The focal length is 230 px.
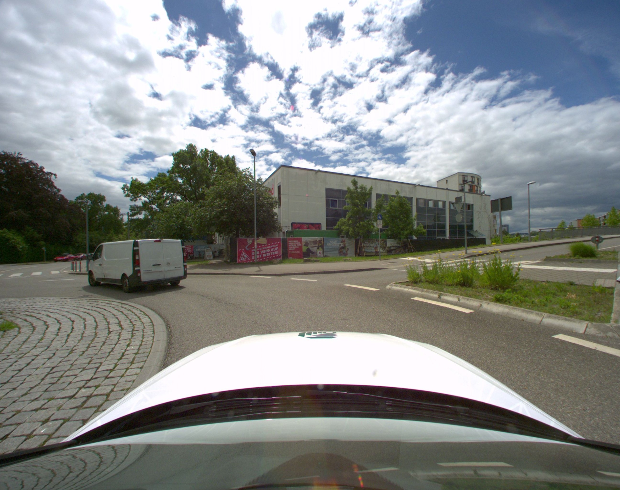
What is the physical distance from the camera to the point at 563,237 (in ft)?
85.6

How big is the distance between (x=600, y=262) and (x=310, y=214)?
22095 mm

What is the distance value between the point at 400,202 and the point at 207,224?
1914 cm

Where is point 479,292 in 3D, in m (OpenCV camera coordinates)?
(4.31, 1.25, 6.04)

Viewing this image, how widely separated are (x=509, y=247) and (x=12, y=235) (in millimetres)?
69684

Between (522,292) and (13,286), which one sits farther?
(13,286)

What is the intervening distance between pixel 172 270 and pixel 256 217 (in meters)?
9.43

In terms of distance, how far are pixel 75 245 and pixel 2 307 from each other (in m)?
69.5

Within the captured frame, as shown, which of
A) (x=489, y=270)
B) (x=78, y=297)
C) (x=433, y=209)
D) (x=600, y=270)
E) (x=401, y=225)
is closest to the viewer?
(x=489, y=270)

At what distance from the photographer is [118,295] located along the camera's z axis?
805 centimetres

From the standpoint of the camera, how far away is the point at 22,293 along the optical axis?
9.02 meters

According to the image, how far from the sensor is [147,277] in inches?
312

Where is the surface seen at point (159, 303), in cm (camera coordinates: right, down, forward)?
(-449, 171, 674)

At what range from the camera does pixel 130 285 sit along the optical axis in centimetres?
822

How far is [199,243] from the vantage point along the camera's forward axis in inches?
1604

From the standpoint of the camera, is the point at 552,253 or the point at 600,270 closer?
the point at 600,270

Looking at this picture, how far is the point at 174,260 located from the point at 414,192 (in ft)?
114

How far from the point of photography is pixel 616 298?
15.7 ft

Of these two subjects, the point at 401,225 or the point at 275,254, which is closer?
the point at 275,254

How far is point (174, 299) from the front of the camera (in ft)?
23.2

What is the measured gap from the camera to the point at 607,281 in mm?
6740

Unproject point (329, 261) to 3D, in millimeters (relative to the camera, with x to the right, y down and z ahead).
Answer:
(1089, 1283, 17283)

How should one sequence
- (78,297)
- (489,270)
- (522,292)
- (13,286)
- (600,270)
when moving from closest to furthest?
(522,292)
(489,270)
(78,297)
(600,270)
(13,286)
